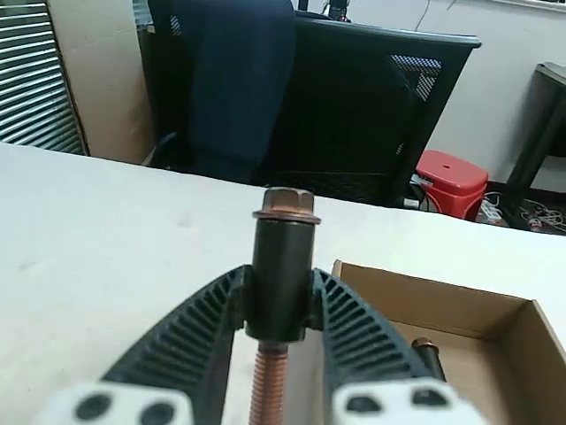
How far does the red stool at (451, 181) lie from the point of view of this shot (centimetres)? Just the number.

131.3

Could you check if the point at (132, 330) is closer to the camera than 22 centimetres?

no

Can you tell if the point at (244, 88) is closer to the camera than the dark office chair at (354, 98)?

yes

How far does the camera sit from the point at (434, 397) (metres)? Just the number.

0.077

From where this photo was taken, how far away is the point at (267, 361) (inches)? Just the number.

4.8

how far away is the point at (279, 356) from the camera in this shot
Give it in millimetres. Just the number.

123

